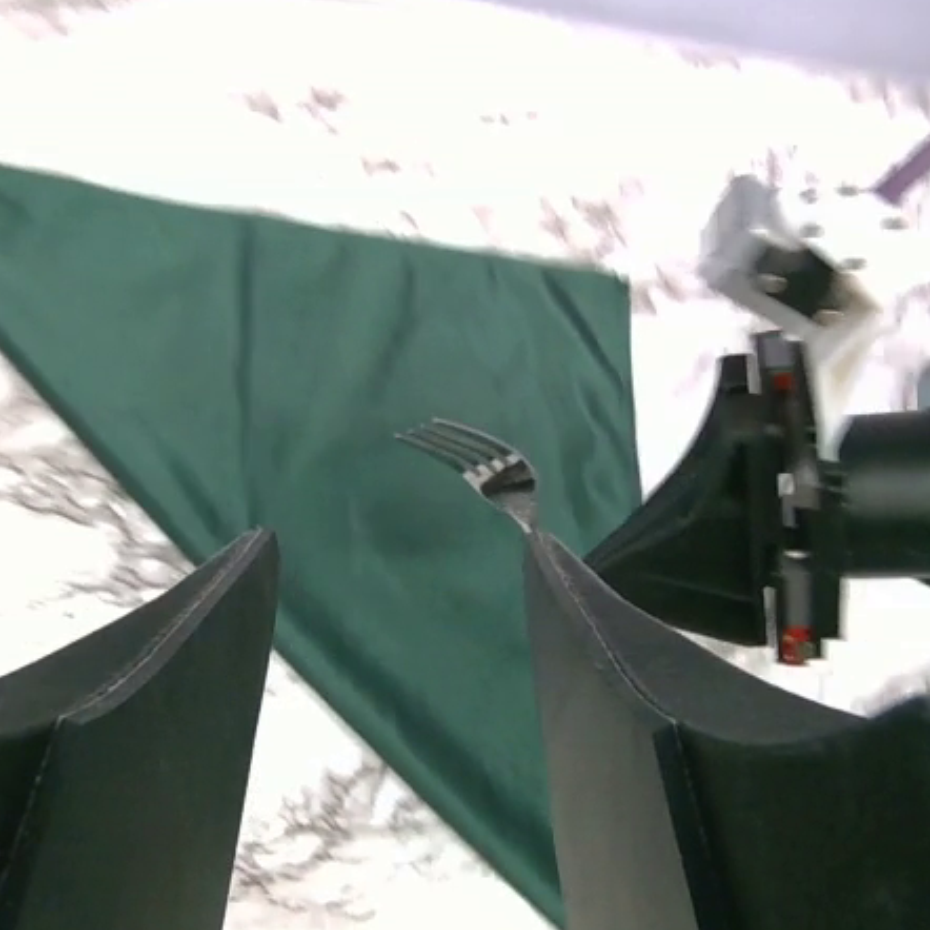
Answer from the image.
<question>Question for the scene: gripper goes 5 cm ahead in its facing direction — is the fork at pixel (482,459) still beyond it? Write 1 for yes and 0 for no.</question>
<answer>1</answer>
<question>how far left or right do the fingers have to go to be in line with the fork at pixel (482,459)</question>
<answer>Right by 0.025 m.</answer>
